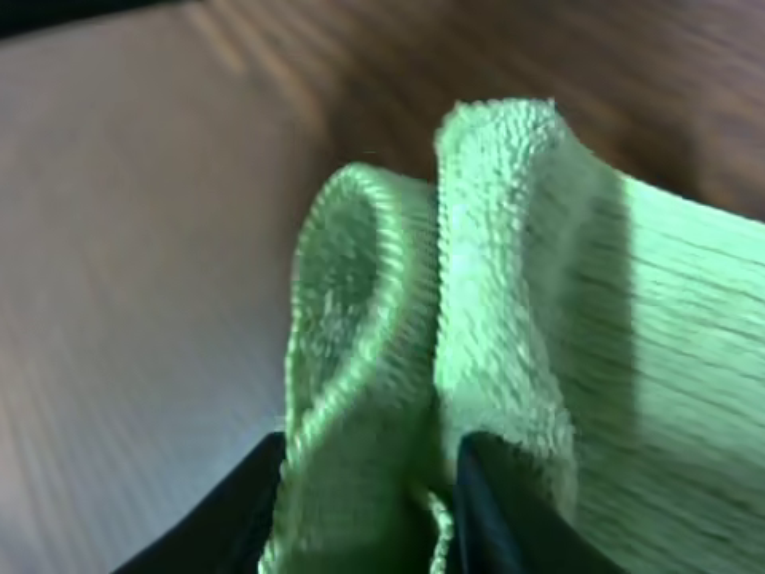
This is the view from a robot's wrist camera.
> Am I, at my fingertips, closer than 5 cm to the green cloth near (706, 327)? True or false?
False
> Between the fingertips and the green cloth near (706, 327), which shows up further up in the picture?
The green cloth near (706, 327)
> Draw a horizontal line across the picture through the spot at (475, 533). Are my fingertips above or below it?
Above
